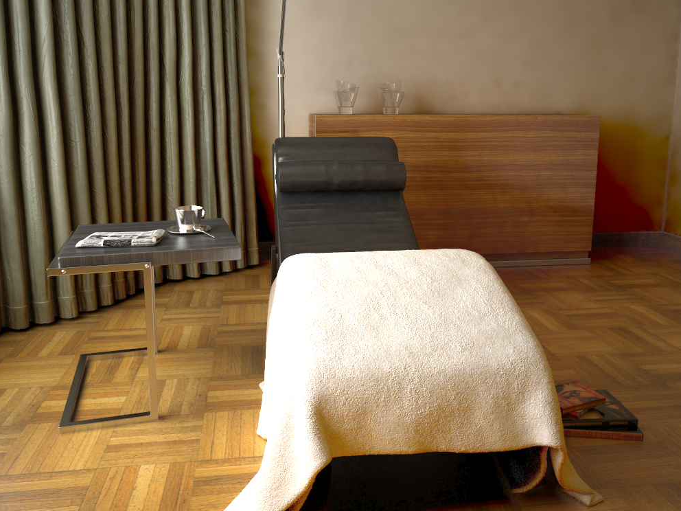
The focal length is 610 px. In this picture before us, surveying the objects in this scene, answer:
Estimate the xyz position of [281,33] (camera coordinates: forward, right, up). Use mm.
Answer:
(2818, -284, 1056)

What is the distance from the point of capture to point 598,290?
318 centimetres

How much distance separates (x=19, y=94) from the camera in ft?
7.88

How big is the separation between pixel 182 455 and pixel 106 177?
157 cm

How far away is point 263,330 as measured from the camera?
8.57ft

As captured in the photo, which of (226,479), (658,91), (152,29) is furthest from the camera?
(658,91)

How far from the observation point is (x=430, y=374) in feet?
4.58

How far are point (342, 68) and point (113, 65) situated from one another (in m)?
1.41

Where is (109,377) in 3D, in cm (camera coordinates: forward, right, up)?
(217, -81, -43)

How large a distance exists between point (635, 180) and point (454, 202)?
58.6 inches

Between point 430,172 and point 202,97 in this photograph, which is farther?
point 430,172

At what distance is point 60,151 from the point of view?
254cm

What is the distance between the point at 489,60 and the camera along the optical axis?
3.76 metres

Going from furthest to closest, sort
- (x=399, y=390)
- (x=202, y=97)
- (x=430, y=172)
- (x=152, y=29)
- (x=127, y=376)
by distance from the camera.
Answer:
(x=430, y=172)
(x=202, y=97)
(x=152, y=29)
(x=127, y=376)
(x=399, y=390)

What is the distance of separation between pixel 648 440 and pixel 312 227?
139cm

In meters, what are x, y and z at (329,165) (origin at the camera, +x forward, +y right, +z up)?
(2.59, -0.05, 0.39)

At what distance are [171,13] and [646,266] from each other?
3.04 meters

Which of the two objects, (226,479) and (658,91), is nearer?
(226,479)

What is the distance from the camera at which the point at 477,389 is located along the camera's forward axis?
4.60ft

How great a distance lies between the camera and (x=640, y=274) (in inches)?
137

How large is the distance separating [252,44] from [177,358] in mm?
2040

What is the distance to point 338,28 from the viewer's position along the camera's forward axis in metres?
3.58

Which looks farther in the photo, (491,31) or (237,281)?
(491,31)
